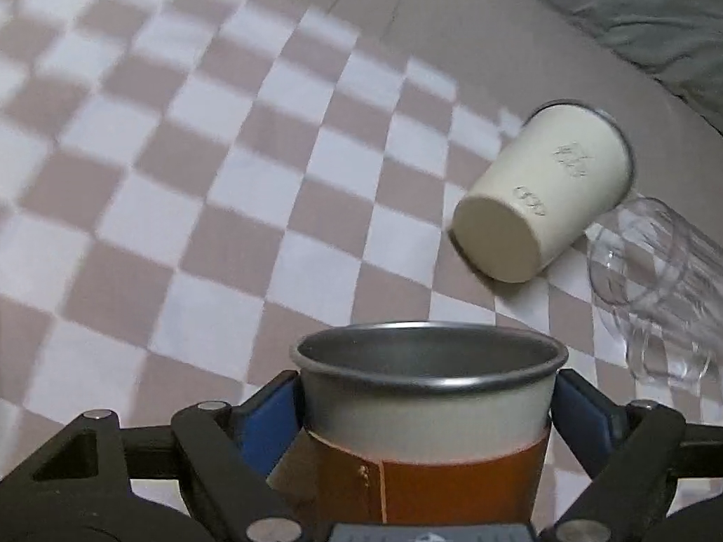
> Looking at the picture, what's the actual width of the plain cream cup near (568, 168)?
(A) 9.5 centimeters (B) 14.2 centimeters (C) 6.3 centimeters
C
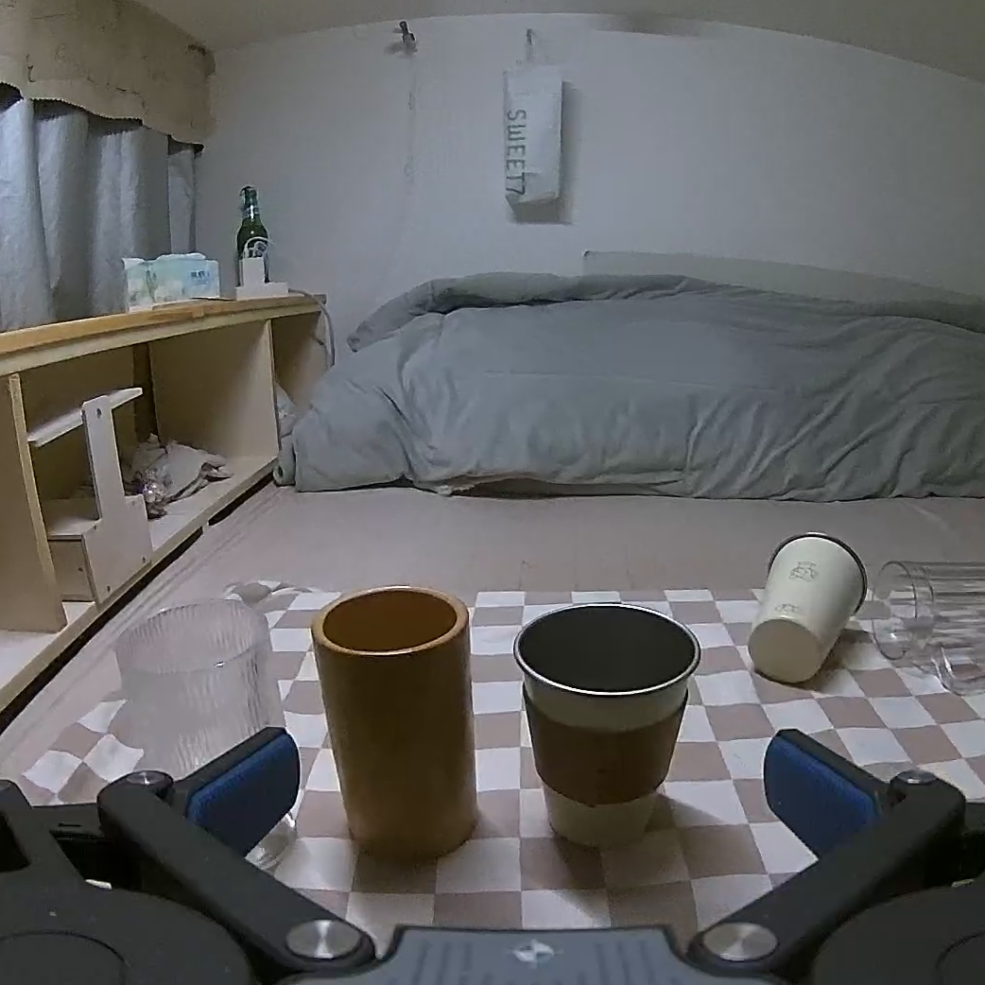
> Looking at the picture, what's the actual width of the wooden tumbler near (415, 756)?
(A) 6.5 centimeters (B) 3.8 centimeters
A
